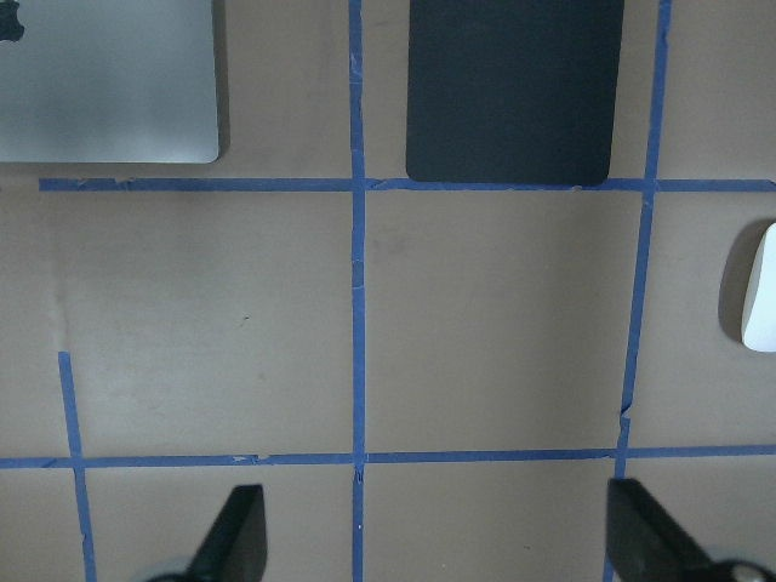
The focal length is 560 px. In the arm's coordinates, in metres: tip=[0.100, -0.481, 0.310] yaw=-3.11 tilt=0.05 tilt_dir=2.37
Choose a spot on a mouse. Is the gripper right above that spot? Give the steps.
Mouse: at (758, 321)
Where the gripper would land: (391, 303)
Gap right in the image ≈ 0.307 m
Gap up in the image ≈ -0.023 m
Image right, in the arm's axes = (cos(yaw), sin(yaw)) = (cos(-3.11), sin(-3.11)) = (-1.000, -0.032)
Image up, in the arm's axes = (-sin(yaw), cos(yaw)) = (0.032, -1.000)
Move = gap right · image right + gap up · image up = 0.307 · (-1.000, -0.032) + (-0.023) · (0.032, -1.000) = (-0.308, 0.013) m
New position = tip + move = (0.100, -0.481) + (-0.308, 0.013) = (-0.208, -0.468) m
Length of the move = √((-0.308)² + 0.013²) = 0.308 m
Lined up (within 0.02 m)? 0.308 ≥ 0.02, so no
